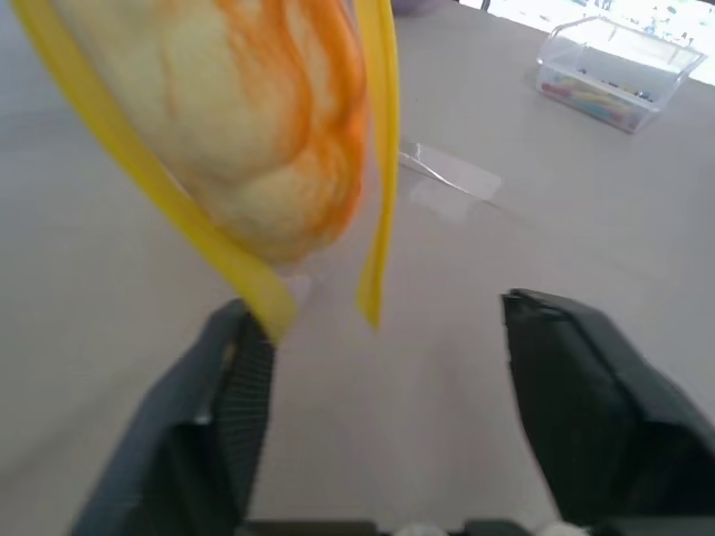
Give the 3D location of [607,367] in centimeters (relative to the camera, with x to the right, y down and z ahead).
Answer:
(3.9, 1.5, 6.6)

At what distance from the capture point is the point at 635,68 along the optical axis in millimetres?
375

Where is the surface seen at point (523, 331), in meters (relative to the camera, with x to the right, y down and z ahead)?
(0.035, 0.013, 0.091)

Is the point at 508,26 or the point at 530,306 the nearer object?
the point at 530,306

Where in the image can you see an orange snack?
[263,112]

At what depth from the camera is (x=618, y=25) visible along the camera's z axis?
38.9 centimetres

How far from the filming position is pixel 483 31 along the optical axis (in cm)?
46.8

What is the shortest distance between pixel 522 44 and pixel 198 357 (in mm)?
500

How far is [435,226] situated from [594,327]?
0.460ft

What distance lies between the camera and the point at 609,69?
1.250 ft

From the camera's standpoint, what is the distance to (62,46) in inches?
2.48

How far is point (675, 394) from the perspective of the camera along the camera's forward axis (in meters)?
0.062

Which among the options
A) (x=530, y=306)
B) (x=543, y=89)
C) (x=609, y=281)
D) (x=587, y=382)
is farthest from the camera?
(x=543, y=89)

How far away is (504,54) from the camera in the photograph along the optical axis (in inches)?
16.65

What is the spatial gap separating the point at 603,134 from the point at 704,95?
0.197 metres

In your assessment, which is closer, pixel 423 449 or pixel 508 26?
pixel 423 449

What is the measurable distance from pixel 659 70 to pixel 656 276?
0.844 ft

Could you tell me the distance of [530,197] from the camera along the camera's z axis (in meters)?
0.244
